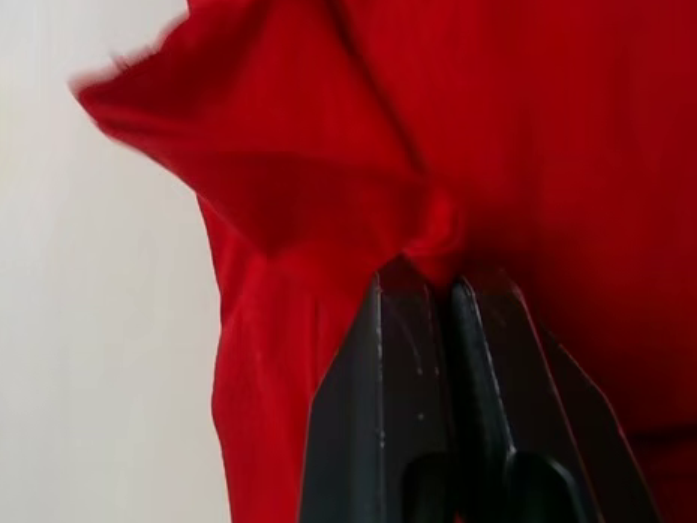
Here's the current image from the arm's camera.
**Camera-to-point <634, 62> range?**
8.0cm, roughly.

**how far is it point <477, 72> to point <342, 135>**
Close to 2.7cm.

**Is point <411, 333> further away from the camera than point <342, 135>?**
No

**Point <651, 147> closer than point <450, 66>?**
Yes

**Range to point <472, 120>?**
Close to 9.6cm.

